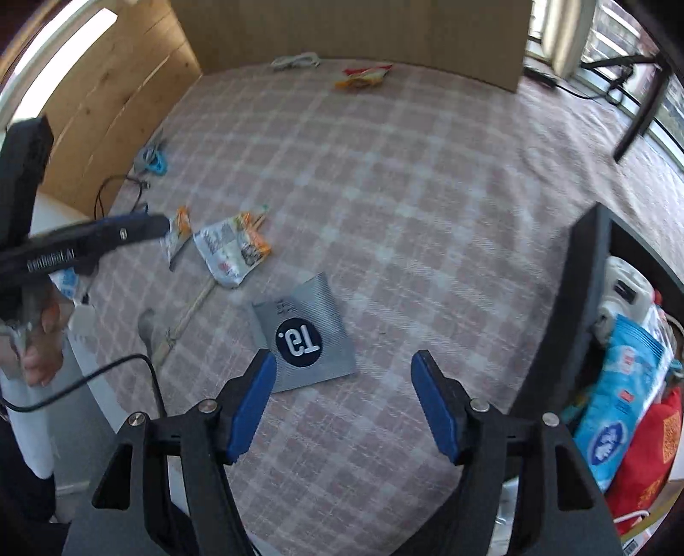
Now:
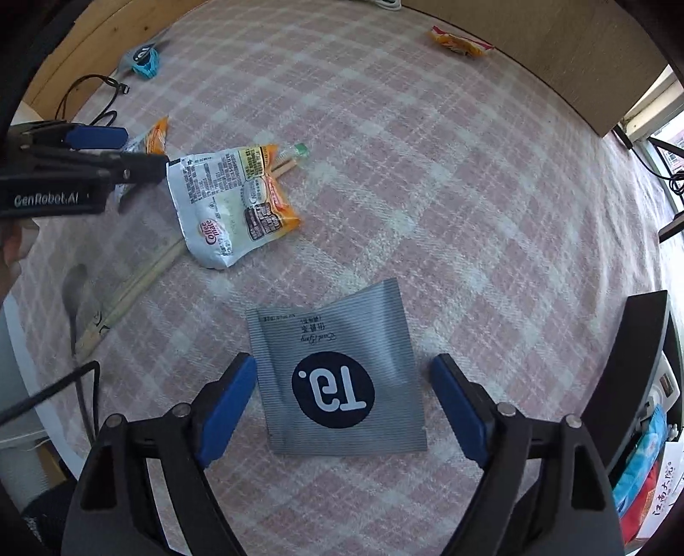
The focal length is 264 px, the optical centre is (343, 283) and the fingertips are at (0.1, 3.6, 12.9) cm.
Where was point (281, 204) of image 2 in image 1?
[261, 242]
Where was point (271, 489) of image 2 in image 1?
[281, 425]
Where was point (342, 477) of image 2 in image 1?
[323, 407]
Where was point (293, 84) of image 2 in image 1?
[255, 162]
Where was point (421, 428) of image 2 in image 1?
[353, 355]
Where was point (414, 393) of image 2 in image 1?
[344, 336]
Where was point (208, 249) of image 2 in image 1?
[226, 277]
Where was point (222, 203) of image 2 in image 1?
[228, 250]
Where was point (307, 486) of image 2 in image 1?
[302, 418]
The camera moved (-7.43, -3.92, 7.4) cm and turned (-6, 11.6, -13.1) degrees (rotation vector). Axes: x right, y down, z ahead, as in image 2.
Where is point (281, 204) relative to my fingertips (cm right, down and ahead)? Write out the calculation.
In image 1: (261, 242)
Lens distortion: small
Without the rotation = (261, 242) rotated by (6, -11.6, 13.1) degrees = (211, 182)
Parallax in x = 211 - 281 = -70 px
Pixels from centre = 211 - 343 = -132 px
Depth = (focal length * move right - pixels from centre * move ahead) / parallax = (264 * (-7.43) - (-132) * 7.4) / (-70) = (-1961.52 - (-976.8)) / (-70) = -984.72 / (-70) = 14.1 cm
Right of the camera: about -3.4 cm
Down from the camera: about -4.4 cm
Offset = (right, down, depth) - fingertips = (-3.4, -4.4, 14.1) - (0.1, 3.6, 12.9) = (-3.5, -8.0, 1.2) cm
Would the fingertips close on that exact spot? no
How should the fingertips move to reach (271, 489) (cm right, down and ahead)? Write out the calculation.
In image 1: (281, 425)
Lens distortion: too large to triangulate
Depth: about 11.0 cm
Right of the camera: about -4.1 cm
Down from the camera: about 11.6 cm
Offset = (right, down, depth) - fingertips = (-4.1, 11.6, 11.0) - (0.1, 3.6, 12.9) = (-4.2, 8.0, -1.9) cm
Would the fingertips close on that exact spot? no
